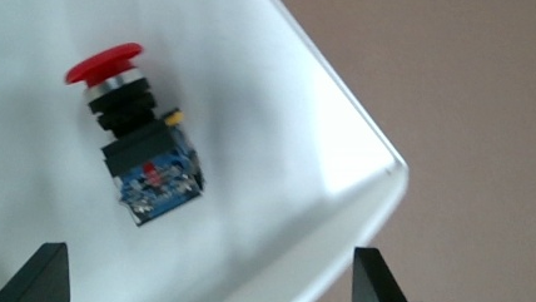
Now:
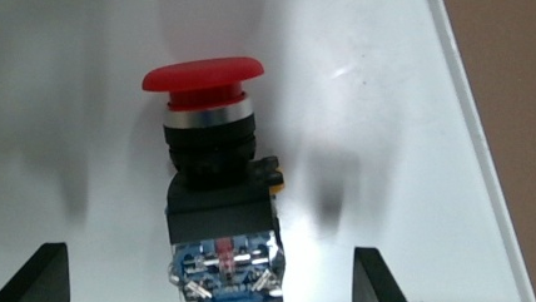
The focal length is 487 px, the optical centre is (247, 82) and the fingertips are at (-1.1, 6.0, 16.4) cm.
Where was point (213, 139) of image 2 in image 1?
[118, 98]
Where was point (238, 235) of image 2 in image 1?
[154, 157]
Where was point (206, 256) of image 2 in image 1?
[138, 179]
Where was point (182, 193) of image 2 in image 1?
[110, 142]
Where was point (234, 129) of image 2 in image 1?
[132, 89]
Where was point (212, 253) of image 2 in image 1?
[141, 176]
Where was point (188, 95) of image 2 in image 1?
[94, 76]
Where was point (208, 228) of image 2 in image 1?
[133, 159]
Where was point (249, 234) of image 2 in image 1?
[162, 154]
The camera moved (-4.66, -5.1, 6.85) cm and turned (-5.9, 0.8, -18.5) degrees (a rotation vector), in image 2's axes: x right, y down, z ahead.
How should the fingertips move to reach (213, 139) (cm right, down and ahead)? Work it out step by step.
Same point in image 1: (118, 98)
Lens distortion: small
With the camera's turn undone = (118, 98) rotated by (5.9, -0.8, 18.5) degrees = (120, 5)
Parallax in y = 5 - 139 = -134 px
Pixels from centre = 5 - 82 = -77 px
Depth = (focal length * move down - pixels from centre * move ahead) / parallax = (487 * (-5.1) - (-77) * 6.85) / (-134) = (-2483.7 - (-527.45)) / (-134) = -1956.25 / (-134) = 14.6 cm
Right of the camera = (x - centre x) * depth / focal length = (213 - 247) * 14.6 / 487 = -1.0 cm
Down from the camera = (y - centre y) * depth / focal length = (139 - 82) * 14.6 / 487 = 1.7 cm
Offset = (right, down, depth) - fingertips = (-1.0, 1.7, 14.6) - (-1.1, 6.0, 16.4) = (0.1, -4.3, -1.8) cm
Between the fingers? no
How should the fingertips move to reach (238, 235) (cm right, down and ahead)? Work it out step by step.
Same point in image 1: (154, 157)
Lens distortion: small
With the camera's turn undone = (154, 157) rotated by (5.9, -0.8, 18.5) degrees = (137, 73)
Parallax in y = 73 - 235 = -162 px
Pixels from centre = 73 - 82 = -9 px
Depth = (focal length * move down - pixels from centre * move ahead) / parallax = (487 * (-5.1) - (-9) * 6.85) / (-162) = (-2483.7 - (-61.65)) / (-162) = -2422.05 / (-162) = 15.0 cm
Right of the camera = (x - centre x) * depth / focal length = (238 - 247) * 15.0 / 487 = -0.3 cm
Down from the camera = (y - centre y) * depth / focal length = (235 - 82) * 15.0 / 487 = 4.7 cm
Offset = (right, down, depth) - fingertips = (-0.3, 4.7, 15.0) - (-1.1, 6.0, 16.4) = (0.8, -1.3, -1.4) cm
Between the fingers? maybe
